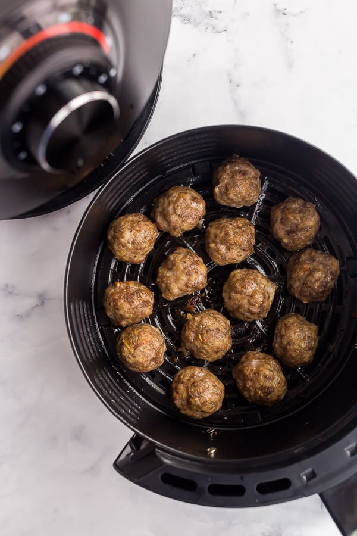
The vent slot on basket at pixel <178, 482> lies at roughly 18 in from the camera.
The perforated metal grate is at a depth of 22 in.
The camera sees the spot at <276, 24> at a depth of 22 in.
